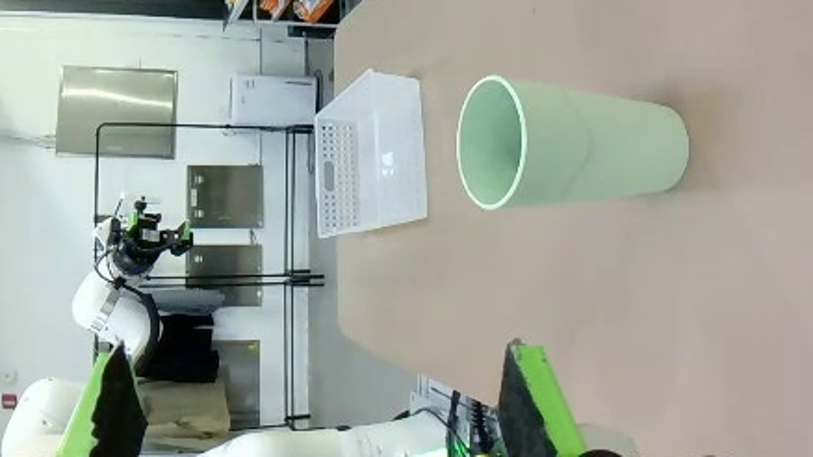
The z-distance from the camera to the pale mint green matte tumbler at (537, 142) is 0.39 metres.
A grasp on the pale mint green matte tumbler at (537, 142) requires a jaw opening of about 0.07 metres.
